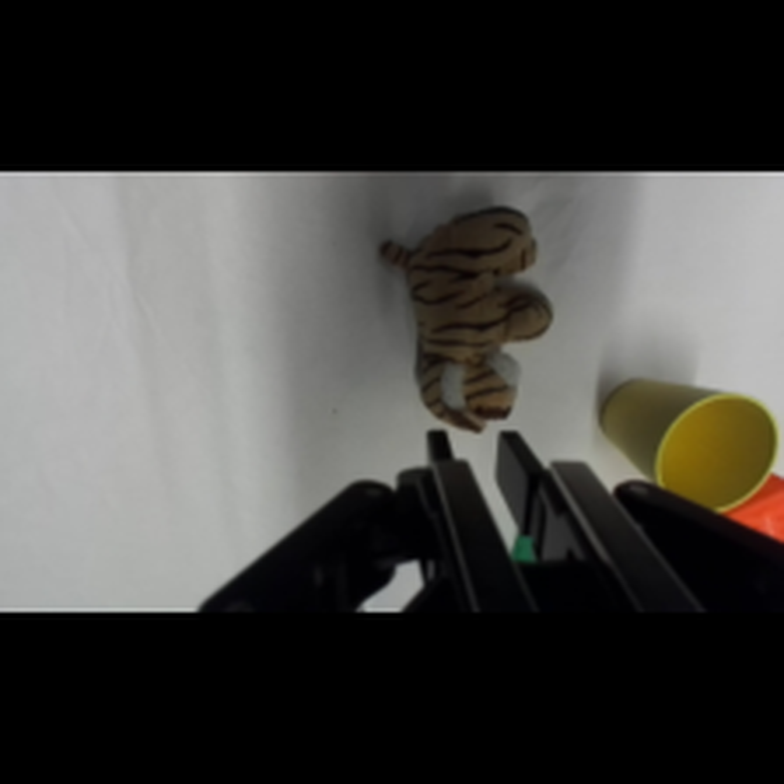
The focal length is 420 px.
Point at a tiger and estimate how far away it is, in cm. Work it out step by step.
Pixel: (477, 334)
Edge pixels: (451, 220), (503, 413)
Size in pixels = √((503 - 451)² + (413 - 220)²) = 200 px
Real size ≈ 12.3 cm
Depth = focal length × real size / size in pixels = 420 × 12.3 / 200 = 25.8 cm
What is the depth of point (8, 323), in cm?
28.6
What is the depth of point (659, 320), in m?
0.322
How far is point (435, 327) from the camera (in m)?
0.270
